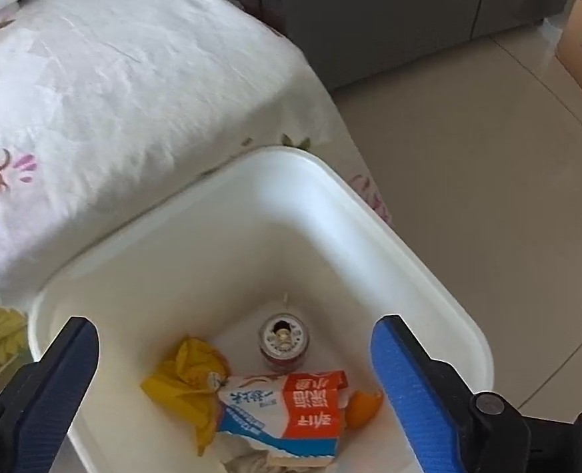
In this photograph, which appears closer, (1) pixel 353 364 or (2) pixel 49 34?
(2) pixel 49 34

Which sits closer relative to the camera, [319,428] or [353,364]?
[319,428]

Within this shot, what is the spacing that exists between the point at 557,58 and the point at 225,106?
2.919ft

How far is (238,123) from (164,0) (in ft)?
0.541

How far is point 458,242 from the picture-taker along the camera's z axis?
0.530m

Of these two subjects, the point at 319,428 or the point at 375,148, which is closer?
the point at 319,428

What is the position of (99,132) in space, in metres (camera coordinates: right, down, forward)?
(-0.114, -0.062, 0.221)

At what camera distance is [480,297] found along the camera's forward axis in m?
0.497

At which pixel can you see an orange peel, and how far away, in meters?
(363, 409), 0.376 meters

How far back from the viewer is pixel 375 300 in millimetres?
287

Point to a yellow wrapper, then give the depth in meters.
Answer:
(185, 376), 0.390 meters

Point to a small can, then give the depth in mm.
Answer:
[285,338], 393 mm

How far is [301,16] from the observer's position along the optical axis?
44.5cm

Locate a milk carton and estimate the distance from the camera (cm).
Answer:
(287,416), 37.0 cm

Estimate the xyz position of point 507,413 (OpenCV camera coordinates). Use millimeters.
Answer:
(48, 38, 74)

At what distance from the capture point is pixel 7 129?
8.94 inches

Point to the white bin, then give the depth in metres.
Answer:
(427, 282), 0.230 metres

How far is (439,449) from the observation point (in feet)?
0.241

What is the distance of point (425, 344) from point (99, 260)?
21.4 centimetres

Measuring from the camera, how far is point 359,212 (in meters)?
0.253

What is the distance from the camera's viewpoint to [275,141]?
262 mm

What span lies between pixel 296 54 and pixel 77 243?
0.600 feet
